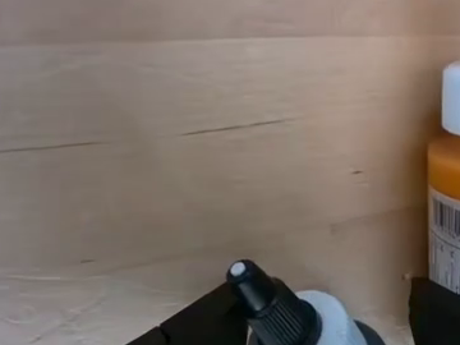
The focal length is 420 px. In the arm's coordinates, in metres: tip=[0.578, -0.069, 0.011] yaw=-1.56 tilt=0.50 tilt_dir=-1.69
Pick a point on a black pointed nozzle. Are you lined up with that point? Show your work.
Black pointed nozzle: pixel (284, 322)
Spot straight below the gripper: (311, 280)
Error right in the picture ≈ -0.022 m
Error up in the picture ≈ 0.010 m (measured in the arm's xy plane; from this camera angle, the point appears below the landing spot)
Picture right, in the arm's axes = (cos(yaw), sin(yaw)) = (cos(-1.56), sin(-1.56)) = (0.011, -1.000)
Picture up, in the arm's axes = (-sin(yaw), cos(yaw)) = (1.000, 0.011)
Move = error right · picture right + error up · picture up = -0.022 · (0.011, -1.000) + 0.010 · (1.000, 0.011) = (0.010, 0.022) m
New position = tip + move = (0.578, -0.069) + (0.010, 0.022) = (0.588, -0.047) m
Length of the move = √(0.010² + 0.022²) = 0.024 m
Lined up (within 0.02 m)? 0.024 ≥ 0.02, so no
